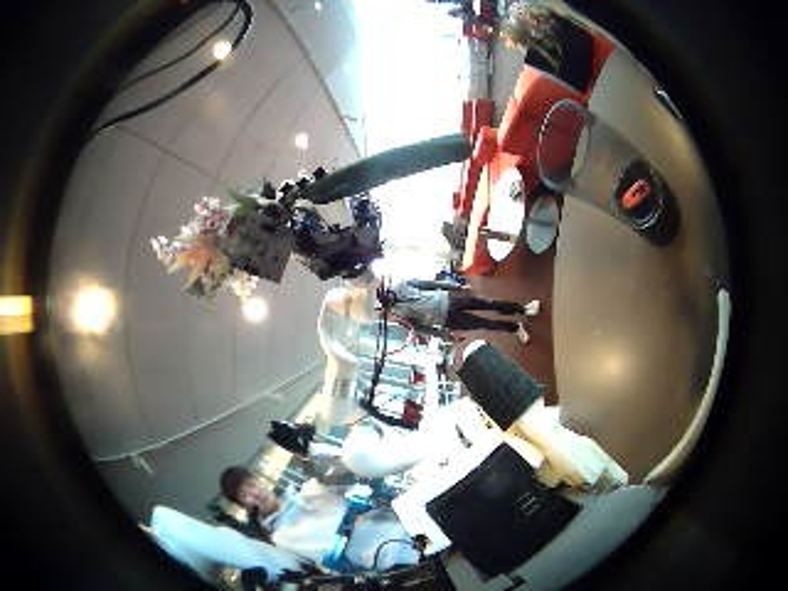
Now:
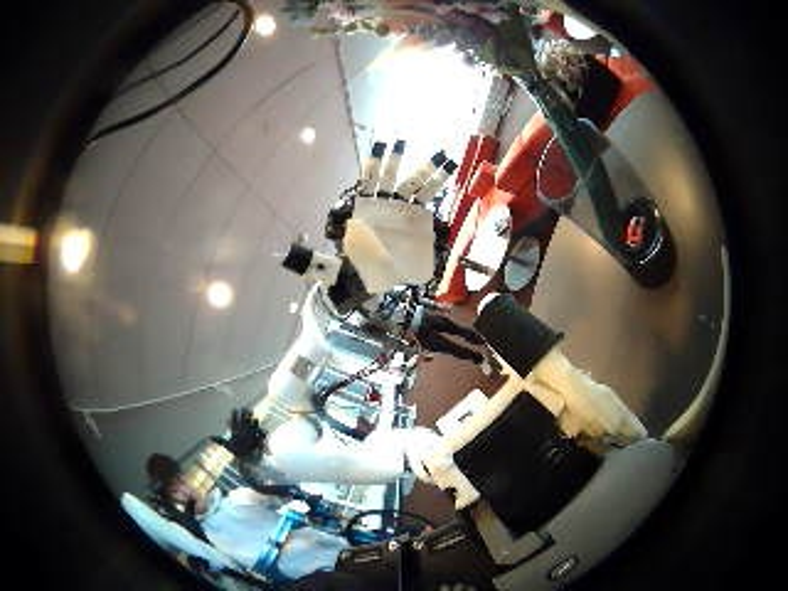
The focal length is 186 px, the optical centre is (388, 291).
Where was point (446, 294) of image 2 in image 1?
[472, 267]
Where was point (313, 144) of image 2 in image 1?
[310, 148]
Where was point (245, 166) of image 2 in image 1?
[250, 185]
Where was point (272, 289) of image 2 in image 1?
[303, 294]
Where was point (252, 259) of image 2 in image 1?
hidden
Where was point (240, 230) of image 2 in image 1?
hidden
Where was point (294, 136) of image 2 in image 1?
[289, 145]
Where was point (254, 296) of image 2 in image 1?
[288, 304]
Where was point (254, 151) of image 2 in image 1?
[255, 169]
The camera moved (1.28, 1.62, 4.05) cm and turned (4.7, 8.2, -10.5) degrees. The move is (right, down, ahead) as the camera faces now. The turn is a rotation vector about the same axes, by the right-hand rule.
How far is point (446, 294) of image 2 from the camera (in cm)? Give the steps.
In image 1: (472, 267)
Lens distortion: small
With the camera's turn undone = (472, 267) rotated by (-4.7, -8.2, 10.5) degrees = (443, 296)
Shift in x = 443 - 446 = -3 px, too small to triangulate
Estimated depth ~ 283.3 cm
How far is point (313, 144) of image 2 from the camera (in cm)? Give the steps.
In image 1: (310, 148)
Lens distortion: too large to triangulate
Estimated depth ~ 227.6 cm
